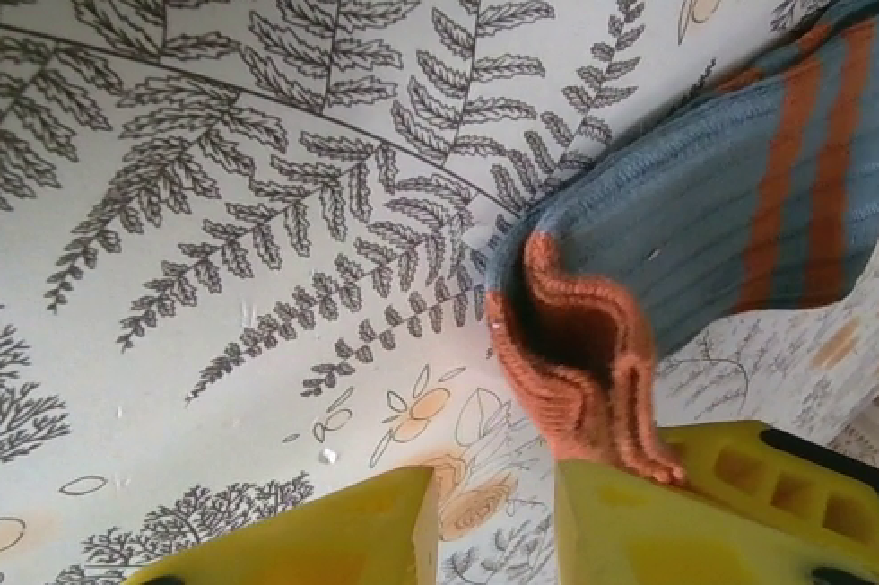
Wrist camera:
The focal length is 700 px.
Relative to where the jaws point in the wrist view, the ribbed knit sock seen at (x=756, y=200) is 0.007 m up.
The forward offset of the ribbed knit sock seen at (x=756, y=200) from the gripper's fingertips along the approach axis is 0.087 m.
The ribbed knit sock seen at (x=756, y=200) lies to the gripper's right.
